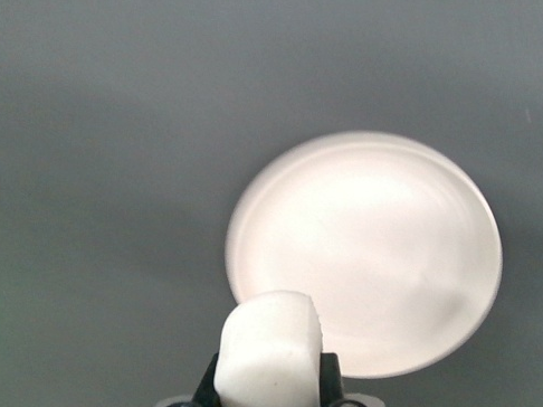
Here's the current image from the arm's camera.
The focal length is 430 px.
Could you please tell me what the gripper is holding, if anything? It appears to be holding a smooth, white, rounded block-like object.
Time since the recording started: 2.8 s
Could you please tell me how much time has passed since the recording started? 2.8 seconds
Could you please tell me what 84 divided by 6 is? 84 divided by 6 is 14.
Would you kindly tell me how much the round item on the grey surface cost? I'm sorry, but I can't tell its price from the photo.
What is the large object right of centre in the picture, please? A round, pale plate
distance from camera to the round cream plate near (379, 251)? 33.2cm
